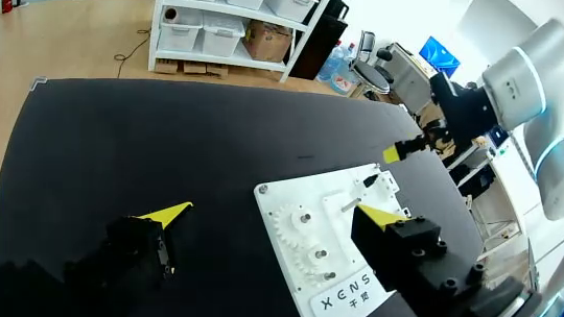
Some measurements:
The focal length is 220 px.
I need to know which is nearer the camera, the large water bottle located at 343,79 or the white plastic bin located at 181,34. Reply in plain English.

The white plastic bin is closest.

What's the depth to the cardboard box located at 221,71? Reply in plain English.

Somewhere near 154.6 cm.

